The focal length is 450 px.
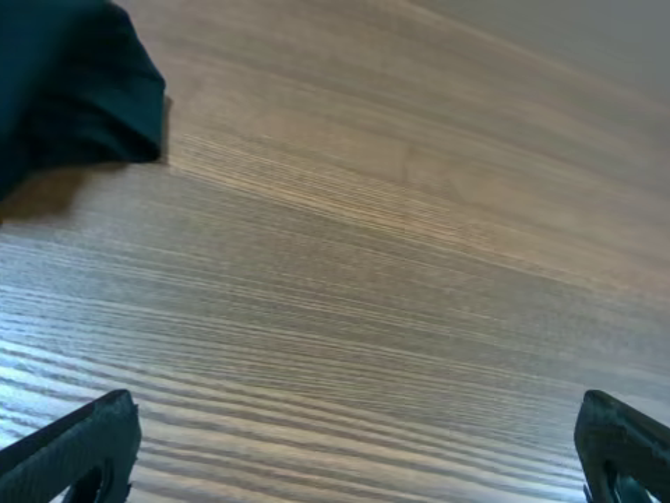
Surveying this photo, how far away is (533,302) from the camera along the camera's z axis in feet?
0.984

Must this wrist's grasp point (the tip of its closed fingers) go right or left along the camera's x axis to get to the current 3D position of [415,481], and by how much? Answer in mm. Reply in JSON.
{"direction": "right", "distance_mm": 33}

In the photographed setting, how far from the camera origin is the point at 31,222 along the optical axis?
0.767 ft

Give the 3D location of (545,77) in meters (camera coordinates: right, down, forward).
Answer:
(0.250, -0.207, 0.522)

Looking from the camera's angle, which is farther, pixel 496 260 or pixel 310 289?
pixel 496 260

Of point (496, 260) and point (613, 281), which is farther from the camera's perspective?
point (613, 281)

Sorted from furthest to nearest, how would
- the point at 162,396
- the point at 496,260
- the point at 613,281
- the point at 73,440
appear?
the point at 613,281
the point at 496,260
the point at 162,396
the point at 73,440

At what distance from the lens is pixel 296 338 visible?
0.775ft

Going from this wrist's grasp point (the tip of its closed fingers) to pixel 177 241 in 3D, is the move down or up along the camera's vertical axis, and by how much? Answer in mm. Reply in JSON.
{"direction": "up", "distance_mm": 40}

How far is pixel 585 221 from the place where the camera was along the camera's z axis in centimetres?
37.3

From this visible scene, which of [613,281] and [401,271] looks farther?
[613,281]

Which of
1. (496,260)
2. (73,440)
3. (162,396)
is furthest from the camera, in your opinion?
(496,260)

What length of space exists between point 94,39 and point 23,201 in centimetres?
9.4

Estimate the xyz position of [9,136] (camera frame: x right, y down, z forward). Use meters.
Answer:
(-0.145, -0.052, 0.210)

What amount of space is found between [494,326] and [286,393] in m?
0.138

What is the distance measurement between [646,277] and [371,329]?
0.255 meters

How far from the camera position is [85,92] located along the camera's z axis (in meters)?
0.246

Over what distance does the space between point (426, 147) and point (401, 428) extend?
230 mm

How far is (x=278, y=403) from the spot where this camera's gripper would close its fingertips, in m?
0.129

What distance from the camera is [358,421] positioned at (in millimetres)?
219

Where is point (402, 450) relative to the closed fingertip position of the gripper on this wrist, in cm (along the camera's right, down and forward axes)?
(2.8, 6.2, 12.2)

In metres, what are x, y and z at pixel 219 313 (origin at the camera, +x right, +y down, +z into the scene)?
(-0.058, 0.032, 0.233)

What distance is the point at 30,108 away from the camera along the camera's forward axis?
0.718 ft

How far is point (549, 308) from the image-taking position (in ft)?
0.986

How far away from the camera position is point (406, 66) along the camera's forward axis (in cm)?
44.0

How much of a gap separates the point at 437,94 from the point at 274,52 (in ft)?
0.507

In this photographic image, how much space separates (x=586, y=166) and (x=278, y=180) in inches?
12.37
